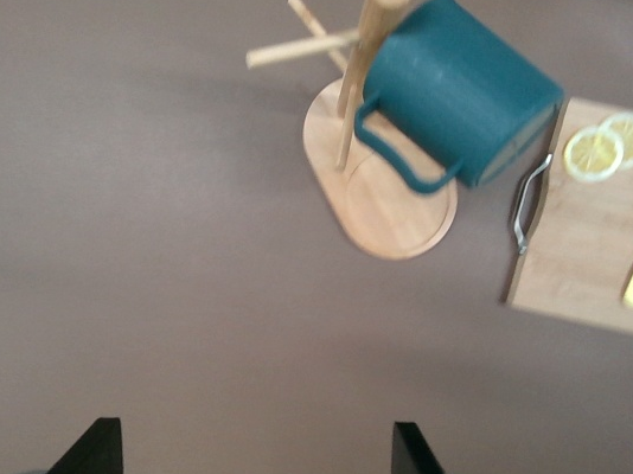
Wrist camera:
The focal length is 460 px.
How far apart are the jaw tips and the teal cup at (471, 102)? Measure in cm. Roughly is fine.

about 22 centimeters

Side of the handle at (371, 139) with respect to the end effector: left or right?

right

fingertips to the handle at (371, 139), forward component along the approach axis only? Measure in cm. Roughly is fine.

about 15 centimeters

